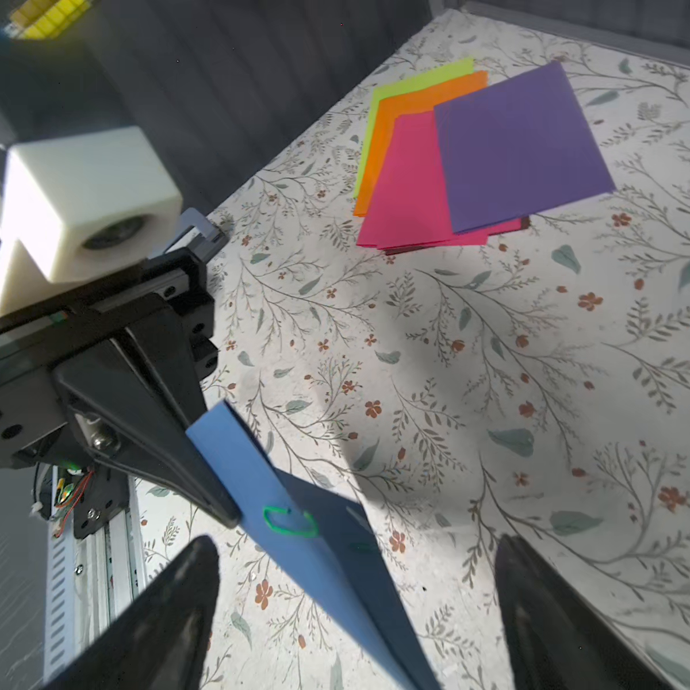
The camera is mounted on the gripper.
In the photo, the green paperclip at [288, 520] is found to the left of the gripper.
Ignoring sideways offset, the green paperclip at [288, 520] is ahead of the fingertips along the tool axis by 22 mm.
